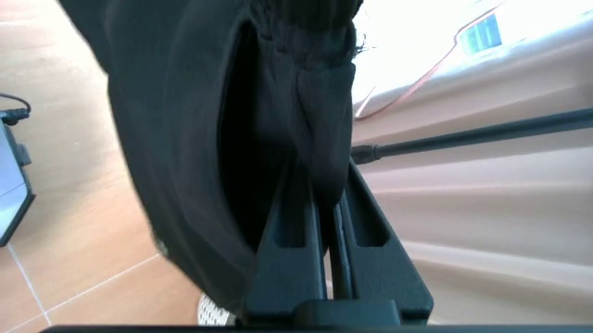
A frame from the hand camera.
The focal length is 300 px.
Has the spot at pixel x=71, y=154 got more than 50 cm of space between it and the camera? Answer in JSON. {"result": true}
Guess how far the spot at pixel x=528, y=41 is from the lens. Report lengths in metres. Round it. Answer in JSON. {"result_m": 0.54}
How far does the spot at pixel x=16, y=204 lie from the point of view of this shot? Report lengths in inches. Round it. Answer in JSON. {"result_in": 27}
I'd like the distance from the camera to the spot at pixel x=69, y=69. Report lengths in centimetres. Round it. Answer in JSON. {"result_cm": 91}
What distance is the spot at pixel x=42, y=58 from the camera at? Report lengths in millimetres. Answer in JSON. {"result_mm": 870}
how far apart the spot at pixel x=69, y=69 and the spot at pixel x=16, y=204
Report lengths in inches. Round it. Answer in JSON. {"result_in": 18}
